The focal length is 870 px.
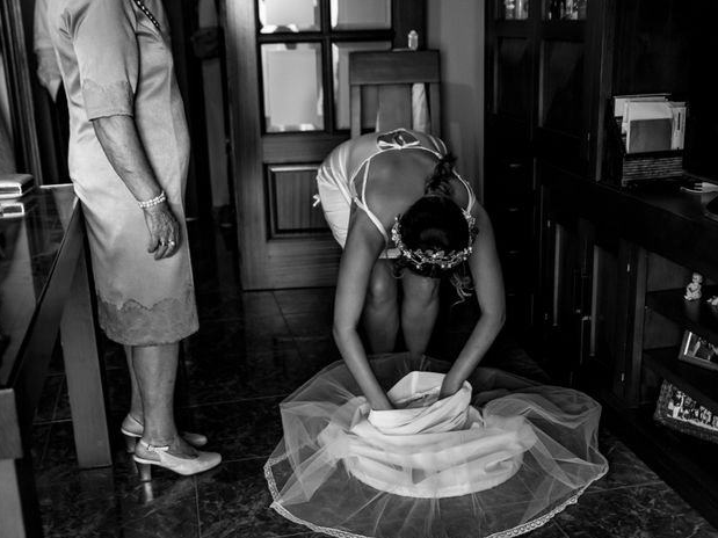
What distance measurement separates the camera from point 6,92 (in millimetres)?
3922

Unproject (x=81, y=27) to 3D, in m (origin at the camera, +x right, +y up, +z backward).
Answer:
(-0.63, 0.55, -2.00)

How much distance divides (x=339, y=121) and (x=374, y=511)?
2.34 meters

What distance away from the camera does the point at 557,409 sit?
8.37 feet

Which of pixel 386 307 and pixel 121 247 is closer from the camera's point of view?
pixel 121 247

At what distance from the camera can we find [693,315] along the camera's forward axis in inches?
89.9

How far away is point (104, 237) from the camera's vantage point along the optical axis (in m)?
2.25

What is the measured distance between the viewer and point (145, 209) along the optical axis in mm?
2149

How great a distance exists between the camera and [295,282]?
4257mm

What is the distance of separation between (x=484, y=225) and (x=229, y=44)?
1.94 metres

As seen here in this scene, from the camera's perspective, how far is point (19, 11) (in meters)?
3.82

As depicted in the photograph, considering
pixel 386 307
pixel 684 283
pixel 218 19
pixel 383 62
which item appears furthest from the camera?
pixel 218 19

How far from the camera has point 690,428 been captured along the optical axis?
241cm

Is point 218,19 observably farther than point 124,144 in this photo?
Yes

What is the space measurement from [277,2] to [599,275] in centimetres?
205

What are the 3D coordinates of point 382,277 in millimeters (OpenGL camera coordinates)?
(79, -30, -2981)

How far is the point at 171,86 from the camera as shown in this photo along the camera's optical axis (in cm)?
222

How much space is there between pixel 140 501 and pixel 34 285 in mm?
972

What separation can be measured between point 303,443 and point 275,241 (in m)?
1.86

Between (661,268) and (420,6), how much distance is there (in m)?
2.06

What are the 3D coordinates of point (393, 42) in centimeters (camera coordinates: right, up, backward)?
(16, 105, -406)

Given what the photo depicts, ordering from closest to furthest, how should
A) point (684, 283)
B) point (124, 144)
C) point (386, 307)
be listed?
point (124, 144), point (684, 283), point (386, 307)

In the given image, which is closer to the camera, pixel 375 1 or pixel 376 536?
pixel 376 536
